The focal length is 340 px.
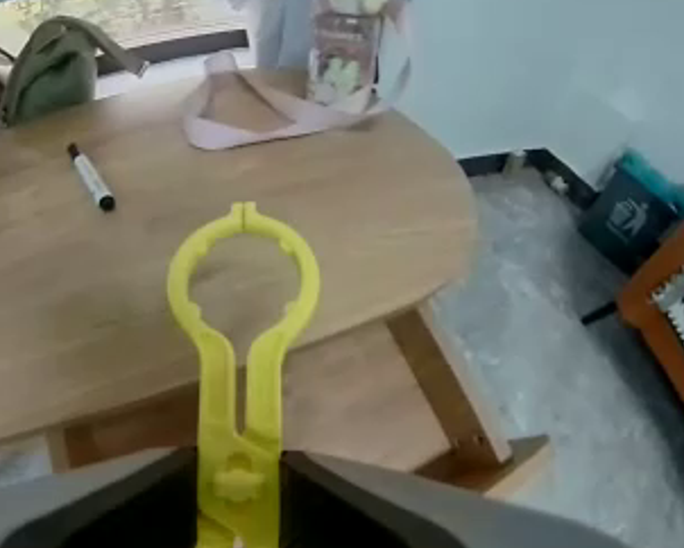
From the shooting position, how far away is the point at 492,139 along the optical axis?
44.84 inches

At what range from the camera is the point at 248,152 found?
0.36m

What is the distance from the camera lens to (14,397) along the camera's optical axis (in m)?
0.15

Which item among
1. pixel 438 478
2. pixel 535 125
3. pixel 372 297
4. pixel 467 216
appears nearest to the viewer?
pixel 372 297

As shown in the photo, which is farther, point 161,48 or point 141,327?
point 161,48

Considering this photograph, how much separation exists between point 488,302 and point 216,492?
3.010 ft

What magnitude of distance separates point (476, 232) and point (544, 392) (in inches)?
25.17

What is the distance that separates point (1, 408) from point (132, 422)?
0.385ft

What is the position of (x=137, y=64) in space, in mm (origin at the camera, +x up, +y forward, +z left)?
(433, 539, 384)

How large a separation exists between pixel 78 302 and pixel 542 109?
1.45 metres

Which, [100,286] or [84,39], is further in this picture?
[84,39]

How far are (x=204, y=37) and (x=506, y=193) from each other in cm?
110.6

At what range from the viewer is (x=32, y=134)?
1.112ft

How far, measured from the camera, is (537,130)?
48.35 inches

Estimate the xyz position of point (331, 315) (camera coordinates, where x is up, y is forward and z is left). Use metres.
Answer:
(-0.030, 0.250, 0.007)

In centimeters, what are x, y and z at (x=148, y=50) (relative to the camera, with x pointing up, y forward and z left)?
(54.7, 64.3, 42.8)

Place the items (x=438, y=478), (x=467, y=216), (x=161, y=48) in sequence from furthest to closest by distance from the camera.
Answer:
1. (x=161, y=48)
2. (x=467, y=216)
3. (x=438, y=478)

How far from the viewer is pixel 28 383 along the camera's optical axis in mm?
163

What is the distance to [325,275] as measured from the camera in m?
0.27

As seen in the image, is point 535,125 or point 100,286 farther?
point 535,125

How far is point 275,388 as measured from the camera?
0.11m

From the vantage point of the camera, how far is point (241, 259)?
0.27 m

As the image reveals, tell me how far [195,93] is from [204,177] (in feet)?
0.60
